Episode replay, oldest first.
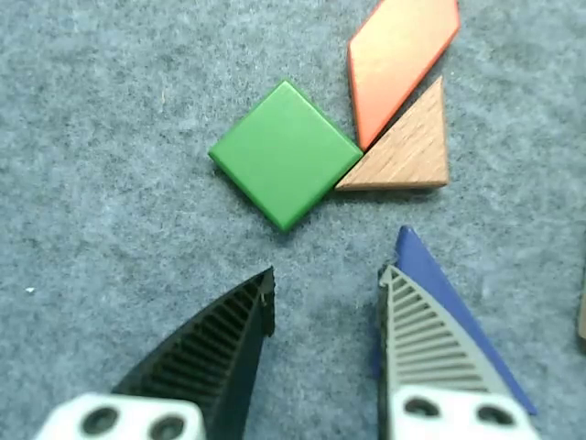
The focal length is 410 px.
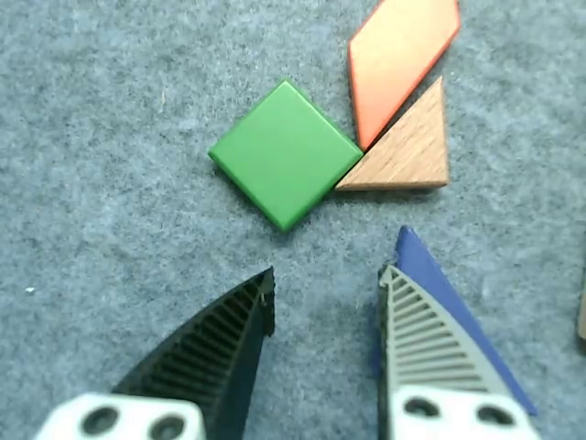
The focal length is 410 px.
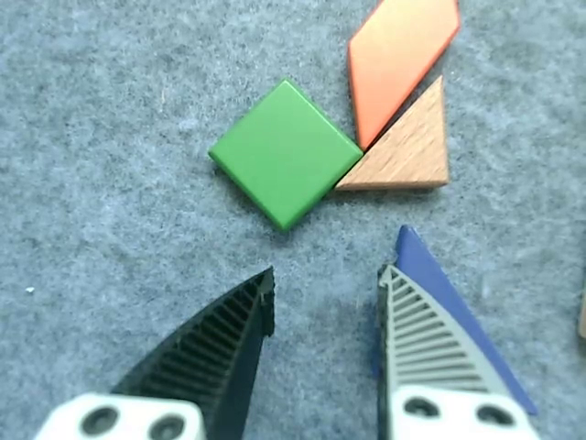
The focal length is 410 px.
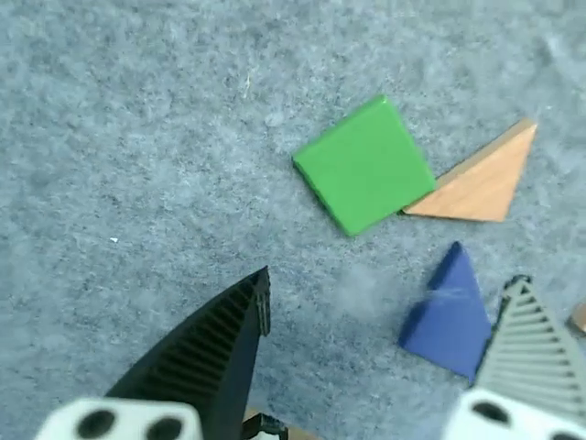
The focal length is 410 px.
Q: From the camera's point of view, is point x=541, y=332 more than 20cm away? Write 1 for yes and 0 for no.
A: 0
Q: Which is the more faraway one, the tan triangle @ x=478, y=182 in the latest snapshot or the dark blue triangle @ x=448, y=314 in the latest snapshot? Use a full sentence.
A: From the camera's viewpoint, the farther of the tan triangle @ x=478, y=182 in the latest snapshot and the dark blue triangle @ x=448, y=314 in the latest snapshot is the dark blue triangle.
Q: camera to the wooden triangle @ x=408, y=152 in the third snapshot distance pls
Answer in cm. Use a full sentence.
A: Seen from the camera, the wooden triangle @ x=408, y=152 in the third snapshot lies at a depth of 12.7cm.
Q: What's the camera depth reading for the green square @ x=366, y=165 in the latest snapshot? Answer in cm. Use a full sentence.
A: The distance from the camera to the green square @ x=366, y=165 in the latest snapshot is 13.2cm.
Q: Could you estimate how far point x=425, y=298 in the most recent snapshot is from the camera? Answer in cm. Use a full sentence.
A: The distance between the lens and point x=425, y=298 in the most recent snapshot is 16.1cm.
